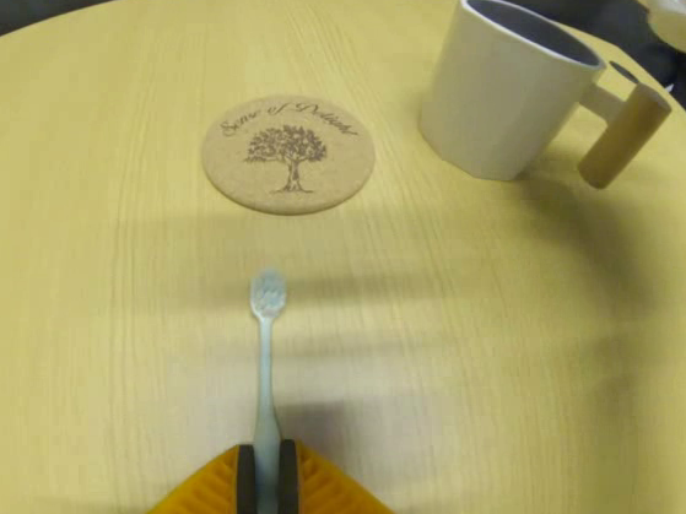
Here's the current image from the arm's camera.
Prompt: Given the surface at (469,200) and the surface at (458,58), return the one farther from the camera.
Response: the surface at (469,200)

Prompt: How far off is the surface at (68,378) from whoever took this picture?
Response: 5.4 in

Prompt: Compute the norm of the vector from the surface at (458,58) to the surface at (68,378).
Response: 9.9 in

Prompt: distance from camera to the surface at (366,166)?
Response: 8.0 in

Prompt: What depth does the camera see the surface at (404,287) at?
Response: 7.1 in

